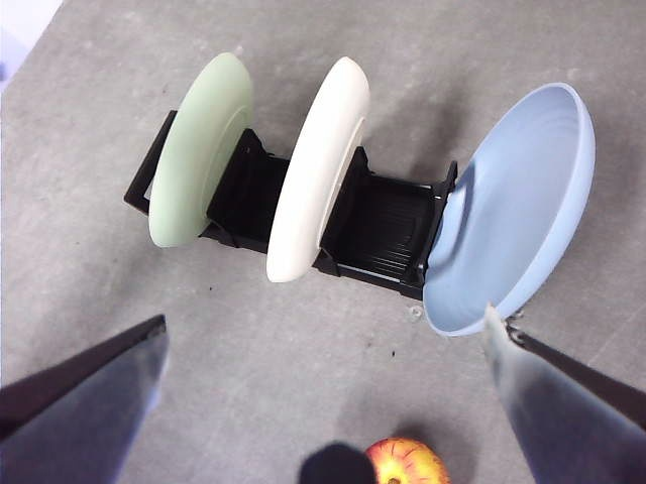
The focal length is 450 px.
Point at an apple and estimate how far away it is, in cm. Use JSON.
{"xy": [402, 461], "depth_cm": 33.1}
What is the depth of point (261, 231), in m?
0.494
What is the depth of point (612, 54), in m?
0.462
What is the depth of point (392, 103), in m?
0.525
